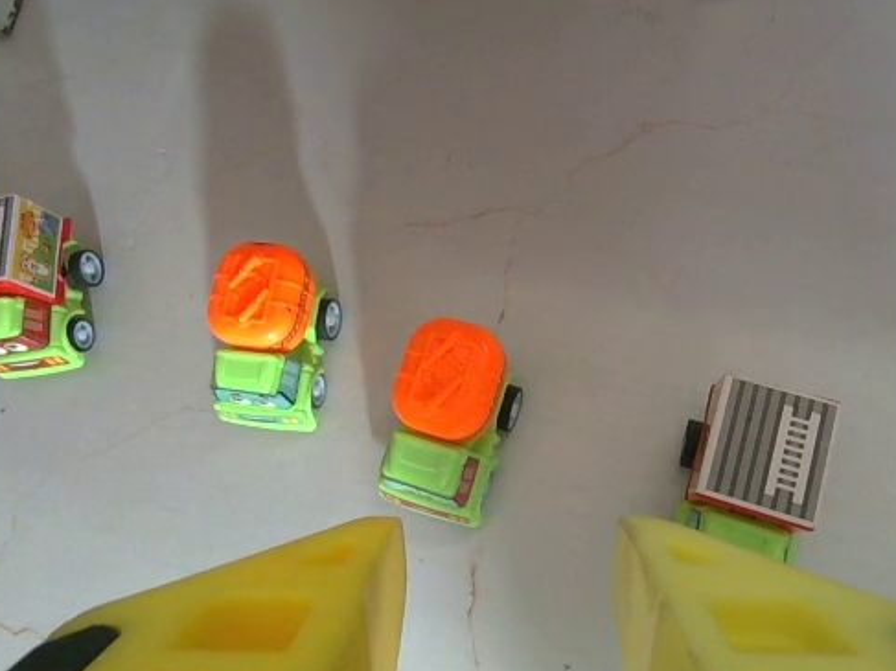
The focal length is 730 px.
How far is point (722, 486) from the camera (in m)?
0.158
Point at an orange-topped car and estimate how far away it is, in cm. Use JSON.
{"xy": [451, 414], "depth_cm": 17.6}
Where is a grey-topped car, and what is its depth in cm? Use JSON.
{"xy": [17, 285], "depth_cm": 21.2}
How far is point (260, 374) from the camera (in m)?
0.194
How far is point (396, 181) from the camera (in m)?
0.238
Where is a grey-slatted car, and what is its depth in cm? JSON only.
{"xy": [760, 469], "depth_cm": 15.8}
